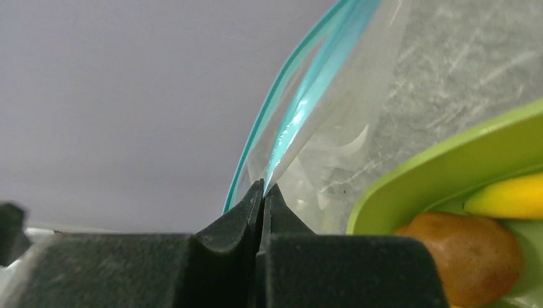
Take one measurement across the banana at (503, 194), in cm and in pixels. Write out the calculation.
Actual size ~ 2.7 cm
Edges: (503, 181), (503, 217)
Apparent size = 217 - 181 = 36 px
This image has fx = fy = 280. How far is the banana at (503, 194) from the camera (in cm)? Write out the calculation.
Depth = focal length * actual size / apparent size = 280 * 2.7 / 36 = 21.0 cm
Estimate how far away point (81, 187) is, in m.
0.537
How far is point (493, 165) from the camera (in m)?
0.200
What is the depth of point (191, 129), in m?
0.529
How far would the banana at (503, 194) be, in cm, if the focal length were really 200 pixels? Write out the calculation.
Depth = focal length * actual size / apparent size = 200 * 2.7 / 36 = 15.0 cm
